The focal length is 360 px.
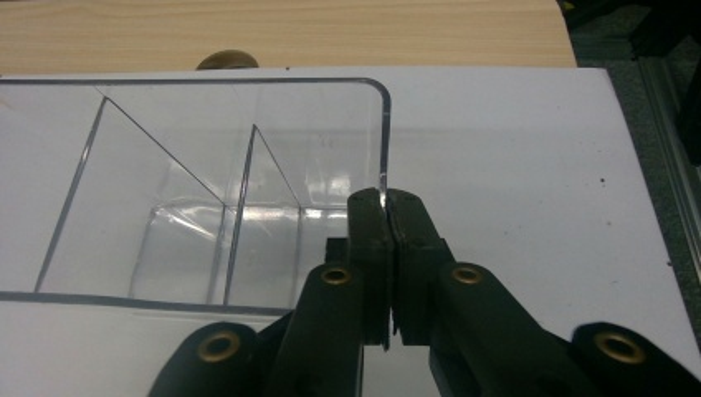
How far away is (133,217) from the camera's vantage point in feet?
0.662

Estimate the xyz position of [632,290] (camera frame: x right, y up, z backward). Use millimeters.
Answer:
(131, -43, -166)

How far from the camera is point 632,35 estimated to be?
3.386ft

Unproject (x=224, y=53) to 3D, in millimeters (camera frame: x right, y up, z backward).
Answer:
(-96, 110, -273)

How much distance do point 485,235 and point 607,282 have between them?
5.8cm

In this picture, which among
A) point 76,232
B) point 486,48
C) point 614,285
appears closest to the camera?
point 614,285

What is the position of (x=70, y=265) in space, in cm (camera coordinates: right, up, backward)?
(-15.0, -3.6, -19.1)

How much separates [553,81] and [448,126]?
72mm

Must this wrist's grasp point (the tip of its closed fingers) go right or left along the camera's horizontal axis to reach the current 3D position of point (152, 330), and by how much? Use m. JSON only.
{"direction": "left", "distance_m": 0.106}

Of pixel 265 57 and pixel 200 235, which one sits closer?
pixel 200 235

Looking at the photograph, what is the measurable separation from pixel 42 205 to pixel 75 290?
2.37 inches

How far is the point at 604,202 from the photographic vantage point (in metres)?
0.184

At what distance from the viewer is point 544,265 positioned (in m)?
0.173

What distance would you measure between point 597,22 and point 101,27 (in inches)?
50.58

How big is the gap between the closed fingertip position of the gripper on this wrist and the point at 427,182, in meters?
0.090

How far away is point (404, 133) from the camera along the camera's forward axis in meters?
0.208

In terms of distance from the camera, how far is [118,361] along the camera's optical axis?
172 millimetres

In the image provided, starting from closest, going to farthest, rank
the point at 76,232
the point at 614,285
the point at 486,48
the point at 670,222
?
1. the point at 614,285
2. the point at 76,232
3. the point at 486,48
4. the point at 670,222

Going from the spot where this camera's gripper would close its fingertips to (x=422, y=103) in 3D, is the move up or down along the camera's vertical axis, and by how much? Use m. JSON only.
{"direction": "up", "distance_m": 0.063}

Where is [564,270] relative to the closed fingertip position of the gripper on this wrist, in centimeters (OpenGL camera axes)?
(9.4, -2.8, -5.9)

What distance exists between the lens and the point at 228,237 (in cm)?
18.8

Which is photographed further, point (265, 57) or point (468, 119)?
point (265, 57)

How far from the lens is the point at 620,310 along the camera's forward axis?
0.534 feet

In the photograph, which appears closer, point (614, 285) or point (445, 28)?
point (614, 285)

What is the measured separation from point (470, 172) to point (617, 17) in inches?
49.64

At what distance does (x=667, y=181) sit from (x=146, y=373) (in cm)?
113.1

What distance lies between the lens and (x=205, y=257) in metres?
0.186
